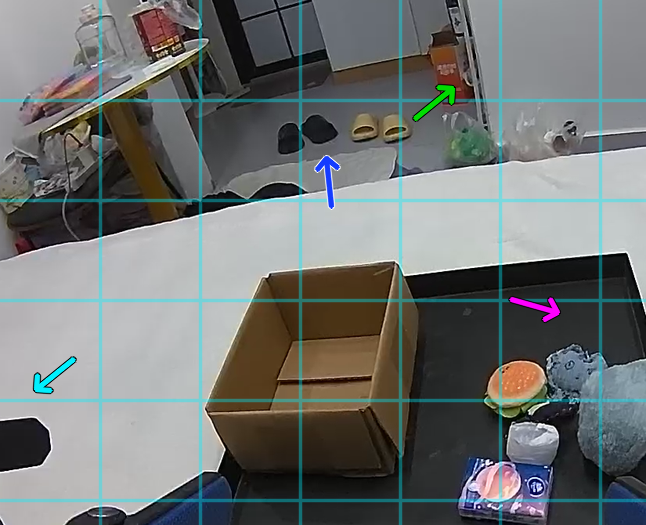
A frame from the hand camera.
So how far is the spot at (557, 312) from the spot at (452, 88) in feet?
Close to 6.2 feet.
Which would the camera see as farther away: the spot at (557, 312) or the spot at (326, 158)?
The spot at (326, 158), I'd say.
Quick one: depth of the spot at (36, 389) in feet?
Roughly 2.6 feet.
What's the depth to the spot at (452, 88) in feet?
It's 7.4 feet away.
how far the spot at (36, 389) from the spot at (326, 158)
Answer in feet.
Around 5.1 feet.
